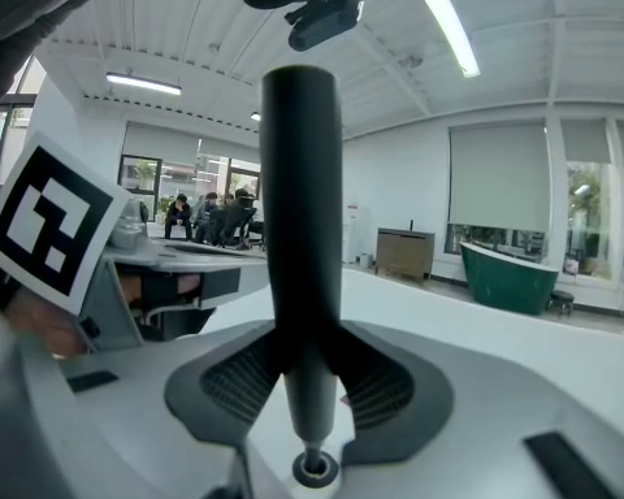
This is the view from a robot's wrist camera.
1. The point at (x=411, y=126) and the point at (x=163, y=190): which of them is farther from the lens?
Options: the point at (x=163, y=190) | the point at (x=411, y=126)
the point at (x=163, y=190)
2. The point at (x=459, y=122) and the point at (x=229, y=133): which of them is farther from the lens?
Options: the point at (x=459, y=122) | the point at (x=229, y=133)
the point at (x=229, y=133)
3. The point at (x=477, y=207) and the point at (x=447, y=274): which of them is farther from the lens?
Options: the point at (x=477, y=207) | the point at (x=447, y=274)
the point at (x=447, y=274)
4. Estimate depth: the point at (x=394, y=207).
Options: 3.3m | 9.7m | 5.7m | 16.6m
3.3m
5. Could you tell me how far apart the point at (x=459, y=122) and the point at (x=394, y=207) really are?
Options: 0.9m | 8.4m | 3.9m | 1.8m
1.8m
